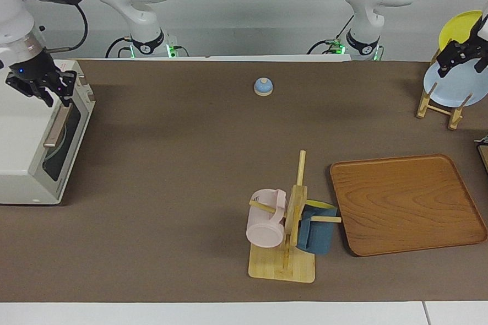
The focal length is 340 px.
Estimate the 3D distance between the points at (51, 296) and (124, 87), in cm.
64.8
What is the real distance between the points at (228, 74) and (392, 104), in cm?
56.9
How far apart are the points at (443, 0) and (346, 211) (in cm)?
145.7
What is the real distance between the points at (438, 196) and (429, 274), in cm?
22.1
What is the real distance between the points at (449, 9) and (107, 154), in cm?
185.1
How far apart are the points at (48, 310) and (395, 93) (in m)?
1.156
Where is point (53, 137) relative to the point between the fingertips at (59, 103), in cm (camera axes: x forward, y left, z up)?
3.8, 3.5, -7.8
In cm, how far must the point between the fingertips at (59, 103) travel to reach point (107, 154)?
26.5
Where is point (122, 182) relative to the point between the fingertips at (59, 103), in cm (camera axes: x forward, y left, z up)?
17.8, -7.5, -21.0
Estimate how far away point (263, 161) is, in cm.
100.1
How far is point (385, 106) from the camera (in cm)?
113.0
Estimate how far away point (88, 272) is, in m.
0.815
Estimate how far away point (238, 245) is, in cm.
86.0
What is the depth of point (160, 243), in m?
0.859
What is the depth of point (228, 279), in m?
0.811
